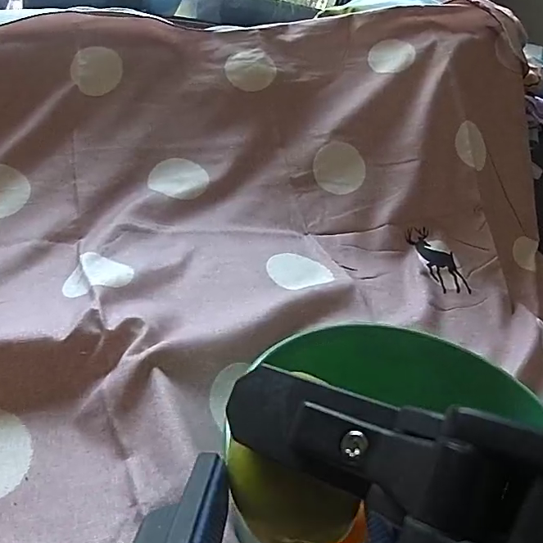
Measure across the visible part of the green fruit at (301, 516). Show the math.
Actual span ≈ 2.9 cm
Endpoints: (229, 483), (344, 537)
Span in the image = √((344 - 229)² + (537 - 483)²) = 127 px
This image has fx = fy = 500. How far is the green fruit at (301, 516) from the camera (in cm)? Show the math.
Depth = focal length × actual span / span in the image = 500 × 2.9 / 127 = 11.4 cm
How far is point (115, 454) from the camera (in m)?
0.266
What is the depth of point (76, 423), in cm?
28.0
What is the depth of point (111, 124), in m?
0.487
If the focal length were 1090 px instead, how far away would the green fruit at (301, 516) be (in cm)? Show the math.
Depth = focal length × actual span / span in the image = 1090 × 2.9 / 127 = 24.9 cm
